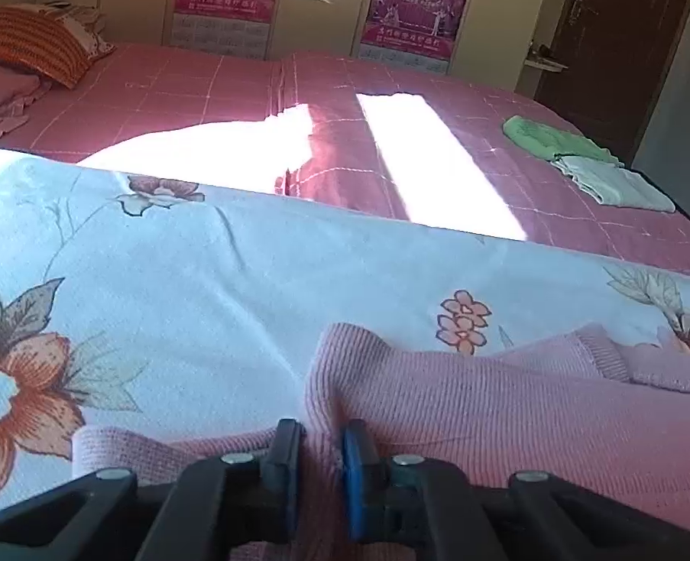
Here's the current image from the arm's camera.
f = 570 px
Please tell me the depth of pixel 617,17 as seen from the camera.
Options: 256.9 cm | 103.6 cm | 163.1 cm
256.9 cm
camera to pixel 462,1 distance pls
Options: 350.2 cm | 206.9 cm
206.9 cm
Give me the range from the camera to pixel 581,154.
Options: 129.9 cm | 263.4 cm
129.9 cm
